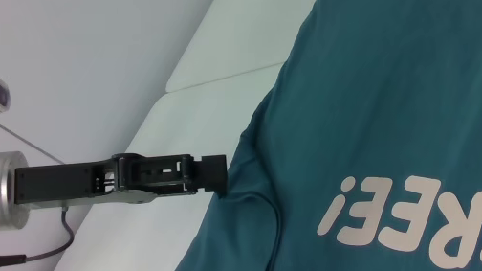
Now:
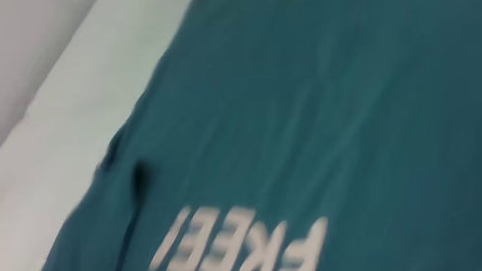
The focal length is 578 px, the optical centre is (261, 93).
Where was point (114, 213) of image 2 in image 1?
[268, 181]
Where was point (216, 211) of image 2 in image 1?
[389, 180]
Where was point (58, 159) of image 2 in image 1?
[201, 130]
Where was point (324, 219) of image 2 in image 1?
out of view
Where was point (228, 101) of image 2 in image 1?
[390, 61]
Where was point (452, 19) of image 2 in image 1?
out of view
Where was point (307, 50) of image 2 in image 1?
out of view
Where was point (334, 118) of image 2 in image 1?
out of view
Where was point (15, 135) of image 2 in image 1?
[154, 109]
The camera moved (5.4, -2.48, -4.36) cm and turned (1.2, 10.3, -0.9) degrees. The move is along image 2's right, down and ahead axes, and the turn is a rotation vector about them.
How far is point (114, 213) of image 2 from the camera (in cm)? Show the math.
Match in image 1: (268, 181)
Lens distortion: small
Corrected for the turn = (268, 181) rotated by (-1.2, -10.3, 0.9) degrees = (161, 194)
Parallax in x = 161 - 114 = 47 px
Pixels from centre = 161 - 261 = -100 px
Depth = (focal length * move right - pixels from centre * move ahead) / parallax = (578 * 5.4 - (-100) * (-4.36)) / 47 = (3121.2 - 436) / 47 = 2685.2 / 47 = 57.1 cm
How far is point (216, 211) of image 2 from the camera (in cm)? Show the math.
Match in image 1: (389, 180)
Lens distortion: small
Corrected for the turn = (389, 180) rotated by (-1.2, -10.3, 0.9) degrees = (282, 191)
Parallax in x = 282 - 216 = 66 px
Pixels from centre = 282 - 261 = 21 px
Depth = (focal length * move right - pixels from centre * move ahead) / parallax = (578 * 5.4 - 21 * (-4.36)) / 66 = (3121.2 - (-91.56)) / 66 = 3212.76 / 66 = 48.7 cm
